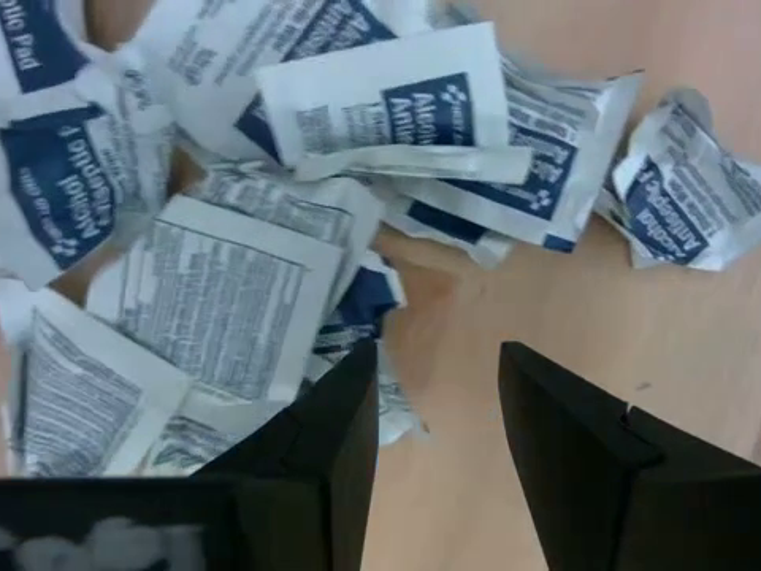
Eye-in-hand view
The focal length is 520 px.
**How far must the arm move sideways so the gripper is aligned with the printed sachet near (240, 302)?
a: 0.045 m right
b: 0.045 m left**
b

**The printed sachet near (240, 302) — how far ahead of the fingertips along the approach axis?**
0.006 m

